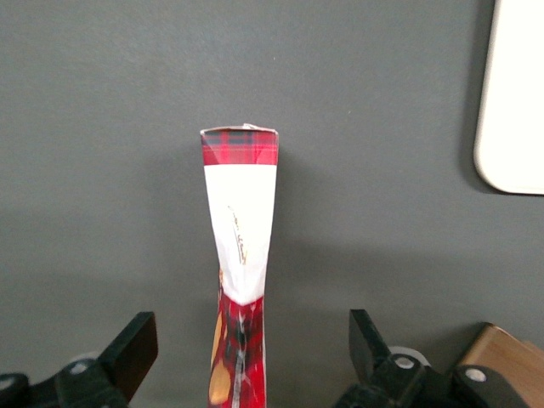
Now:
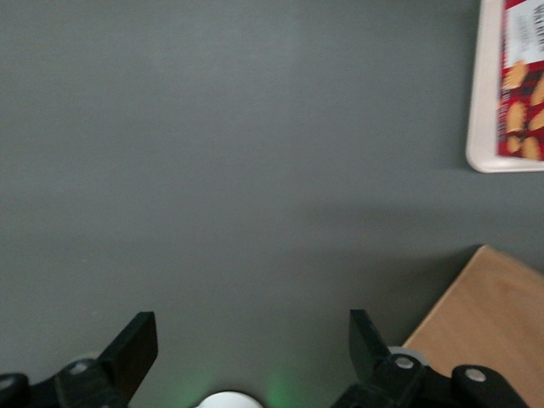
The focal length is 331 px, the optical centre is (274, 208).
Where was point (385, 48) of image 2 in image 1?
out of view
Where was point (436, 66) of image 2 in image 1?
out of view
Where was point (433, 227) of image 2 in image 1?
[410, 287]
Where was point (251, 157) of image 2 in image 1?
[68, 125]
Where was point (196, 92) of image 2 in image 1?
out of view
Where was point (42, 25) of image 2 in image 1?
out of view
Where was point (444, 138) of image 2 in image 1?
[435, 123]
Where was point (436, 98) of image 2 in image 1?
[426, 47]
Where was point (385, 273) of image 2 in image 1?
[321, 369]
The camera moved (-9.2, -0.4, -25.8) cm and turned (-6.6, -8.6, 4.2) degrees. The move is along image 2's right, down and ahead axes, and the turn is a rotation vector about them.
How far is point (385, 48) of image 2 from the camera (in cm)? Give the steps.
Same point in image 1: out of view, so can't triangulate
Estimated depth ~ 47.0 cm
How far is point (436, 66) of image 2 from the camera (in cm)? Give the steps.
Same point in image 1: out of view, so can't triangulate
Estimated depth ~ 47.0 cm
